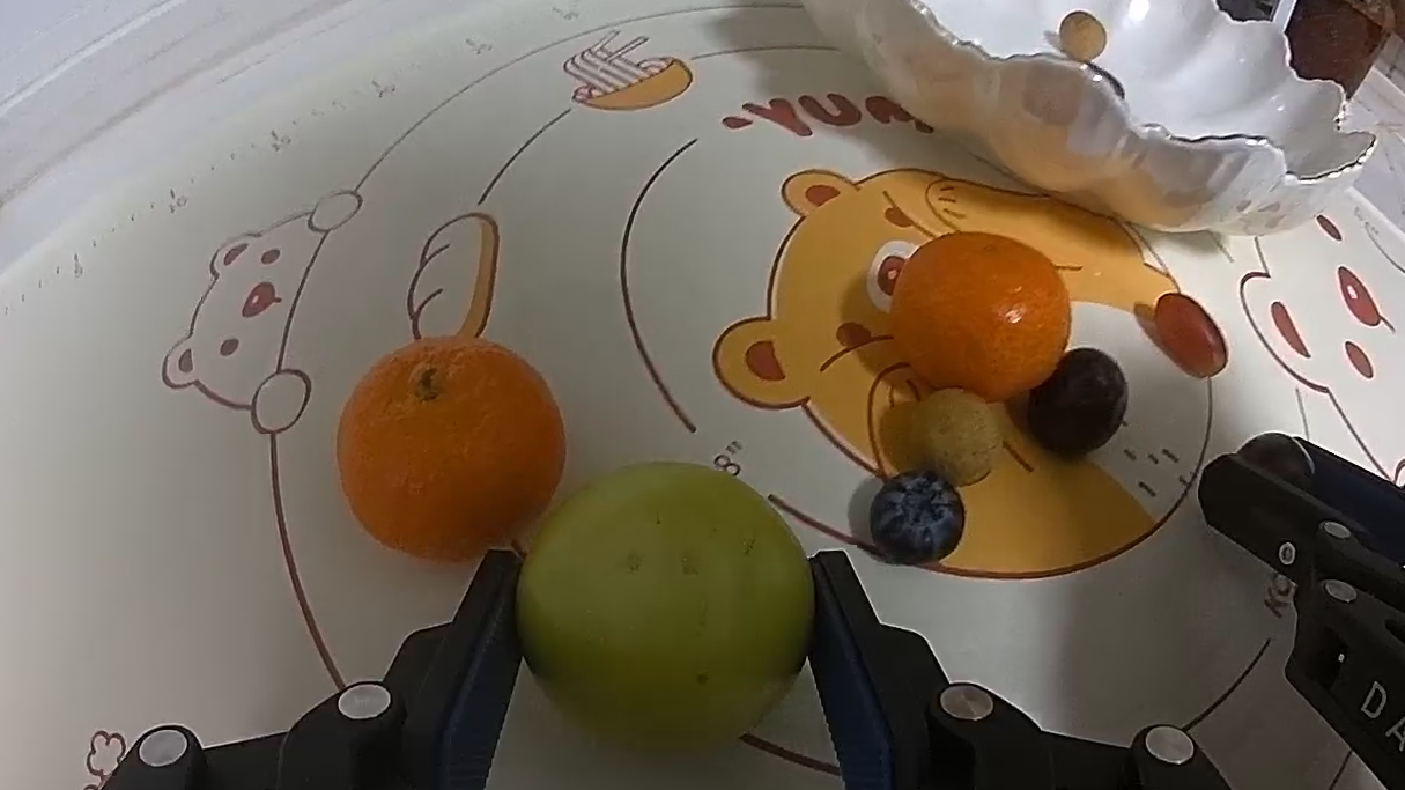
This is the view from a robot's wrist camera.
With pixel x growing to the right, is the x of the green fruit near (x=662, y=595) minus the x of the small tan fruit near (x=958, y=428) positive or negative? Return JSON. -> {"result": "negative"}
Moving your eyes downward from the top of the picture, which do you hit first: the small tan fruit near (x=958, y=428) or the green fruit near (x=662, y=595)? Return JSON. -> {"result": "the small tan fruit"}
From the camera's view, which side of the green fruit near (x=662, y=595) should I push, right or left, to slide it away from the small tan fruit near (x=958, y=428)? Return JSON. -> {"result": "right"}
If the camera can't move and both are equally far away, which of the green fruit near (x=662, y=595) or the small tan fruit near (x=958, y=428) would need a more wide-angle setting to fill the picture? Return JSON. -> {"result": "the green fruit"}
